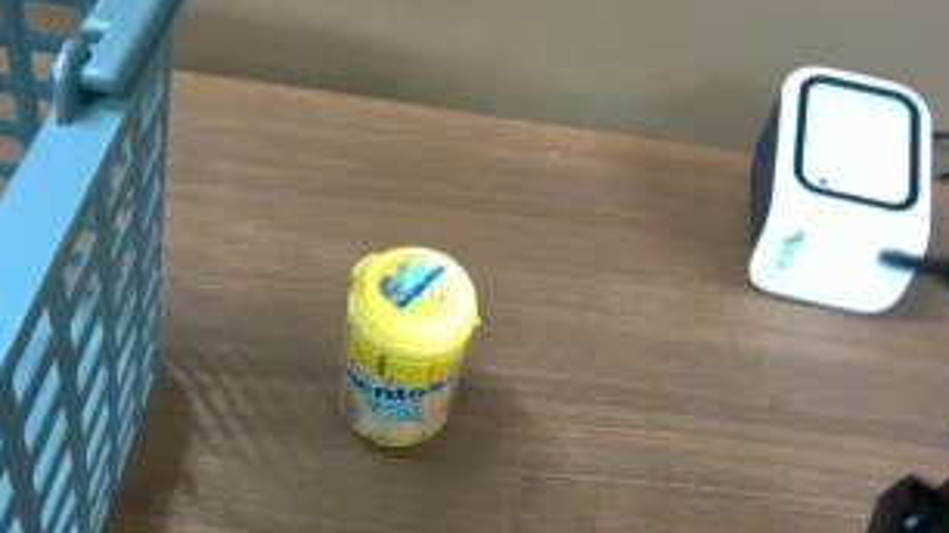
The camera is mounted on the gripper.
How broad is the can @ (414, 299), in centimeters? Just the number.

5.3

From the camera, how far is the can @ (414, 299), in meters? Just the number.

0.438

